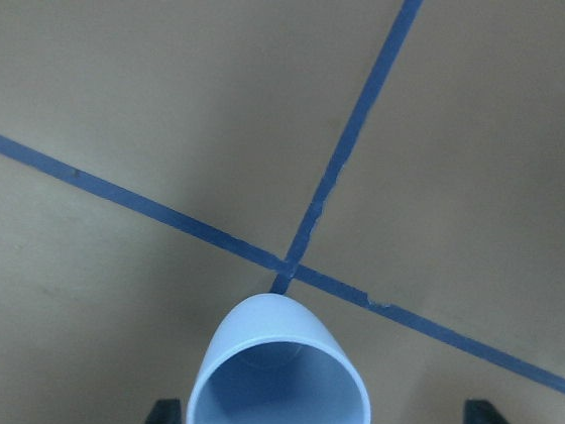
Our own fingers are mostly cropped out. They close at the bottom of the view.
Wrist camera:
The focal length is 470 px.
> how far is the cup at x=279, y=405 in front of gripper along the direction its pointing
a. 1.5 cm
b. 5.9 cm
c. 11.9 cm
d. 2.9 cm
c. 11.9 cm
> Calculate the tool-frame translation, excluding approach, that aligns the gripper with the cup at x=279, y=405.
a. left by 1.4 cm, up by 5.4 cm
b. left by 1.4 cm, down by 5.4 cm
b. left by 1.4 cm, down by 5.4 cm
